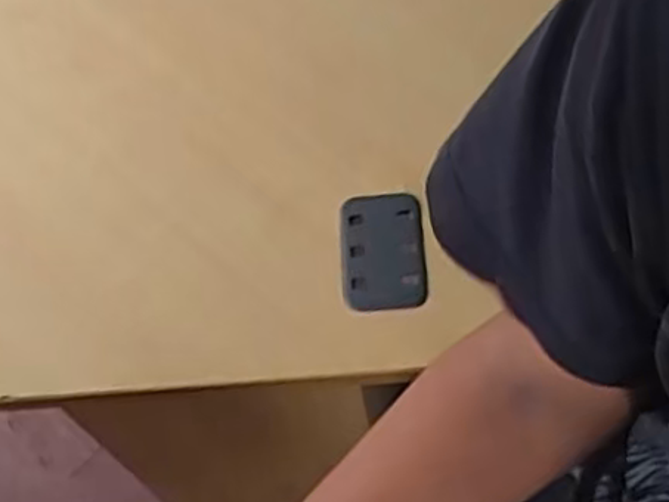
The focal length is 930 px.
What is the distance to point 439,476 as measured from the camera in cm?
46.6

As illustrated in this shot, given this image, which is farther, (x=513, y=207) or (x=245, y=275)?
(x=245, y=275)

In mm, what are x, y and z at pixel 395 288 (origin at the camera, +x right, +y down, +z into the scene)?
(50, 31, 773)

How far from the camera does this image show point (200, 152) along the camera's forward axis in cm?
88.1

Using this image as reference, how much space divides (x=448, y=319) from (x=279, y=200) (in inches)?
8.04

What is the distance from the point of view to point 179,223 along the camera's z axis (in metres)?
0.83

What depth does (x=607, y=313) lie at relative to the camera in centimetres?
32.8

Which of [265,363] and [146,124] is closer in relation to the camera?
[265,363]

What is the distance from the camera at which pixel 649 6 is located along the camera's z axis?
0.23 metres

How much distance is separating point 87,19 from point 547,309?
0.77 meters

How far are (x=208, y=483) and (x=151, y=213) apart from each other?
0.54m

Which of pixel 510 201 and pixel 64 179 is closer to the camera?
pixel 510 201

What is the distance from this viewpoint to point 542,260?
0.36m

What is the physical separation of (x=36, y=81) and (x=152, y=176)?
180mm

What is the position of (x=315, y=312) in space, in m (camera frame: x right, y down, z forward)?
(-0.016, 0.051, 0.778)

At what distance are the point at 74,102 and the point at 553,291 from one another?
67.9cm

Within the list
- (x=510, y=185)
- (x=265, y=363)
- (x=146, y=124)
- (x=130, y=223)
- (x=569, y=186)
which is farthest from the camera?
(x=146, y=124)

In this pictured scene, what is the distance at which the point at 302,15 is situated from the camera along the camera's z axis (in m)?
1.04

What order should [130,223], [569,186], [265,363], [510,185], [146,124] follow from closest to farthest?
[569,186]
[510,185]
[265,363]
[130,223]
[146,124]

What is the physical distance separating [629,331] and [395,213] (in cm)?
49.4

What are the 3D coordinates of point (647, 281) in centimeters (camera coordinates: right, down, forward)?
(9.5, 0.9, 27.8)

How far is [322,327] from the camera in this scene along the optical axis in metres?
0.77

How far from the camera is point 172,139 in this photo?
0.90 m
